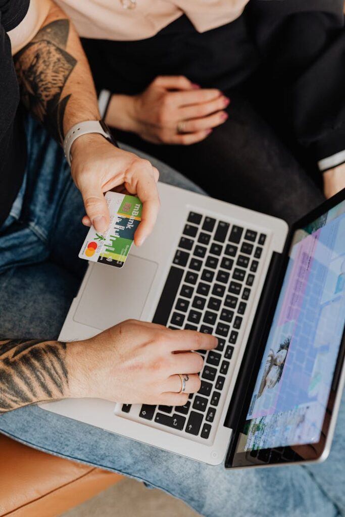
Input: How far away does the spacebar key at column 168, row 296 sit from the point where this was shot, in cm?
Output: 88.9 cm.
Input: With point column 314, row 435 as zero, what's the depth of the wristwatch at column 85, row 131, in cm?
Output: 17.4 cm.
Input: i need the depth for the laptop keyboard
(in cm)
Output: 88.6 cm.
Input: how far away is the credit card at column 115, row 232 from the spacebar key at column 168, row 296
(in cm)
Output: 13.3 cm.
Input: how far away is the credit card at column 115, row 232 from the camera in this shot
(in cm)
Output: 80.0 cm.
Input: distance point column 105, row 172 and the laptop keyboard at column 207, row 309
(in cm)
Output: 21.9 cm.
